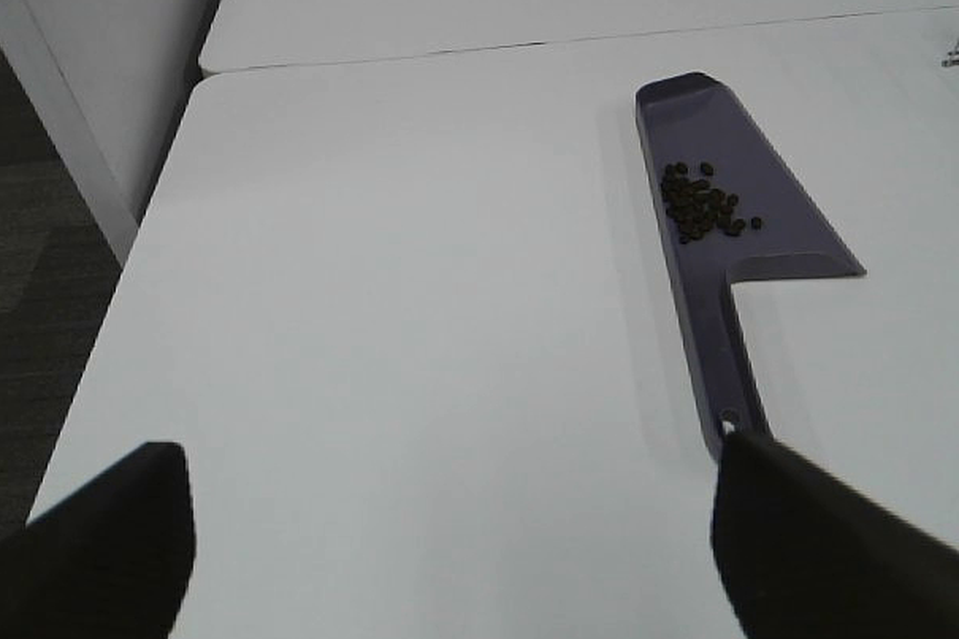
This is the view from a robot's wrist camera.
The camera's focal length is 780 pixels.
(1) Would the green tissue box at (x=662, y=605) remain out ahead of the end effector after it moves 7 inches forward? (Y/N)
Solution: I can't tell, because I don't see any green tissue box.
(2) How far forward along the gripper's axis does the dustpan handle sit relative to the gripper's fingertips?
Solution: Approximately 10.6 inches.
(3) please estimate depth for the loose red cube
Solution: No loose red cube in view, so I can't say.
